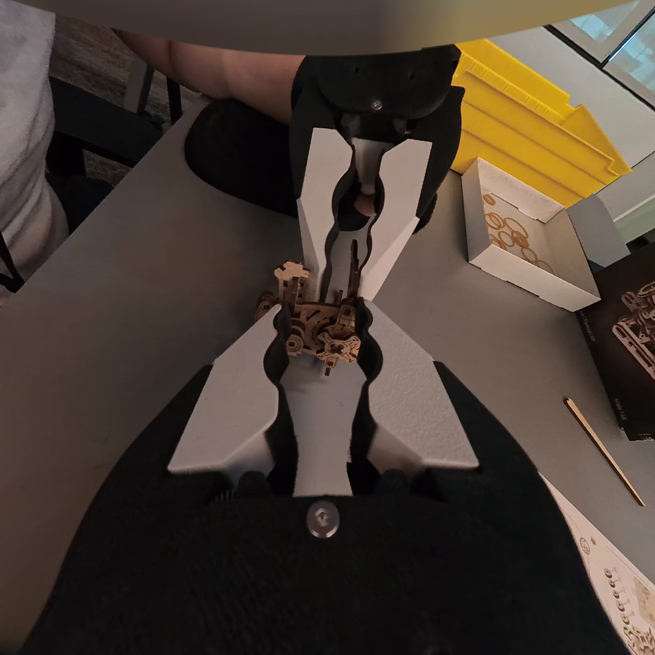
estimated 3D distance, the spot at pixel (33, 212) to the spot at pixel (439, 412): 0.331 metres.
the spot at pixel (139, 349) z-depth: 0.166 metres.
range the spot at pixel (101, 47) to the spot at pixel (63, 408): 2.080 metres.
estimated depth of the spot at pixel (315, 233): 0.153 metres.
distance from camera to the spot at pixel (63, 408): 0.141 metres.
camera-to-spot at pixel (101, 47) distance: 1.336 metres.
the spot at pixel (33, 212) observed depth: 0.225 metres.
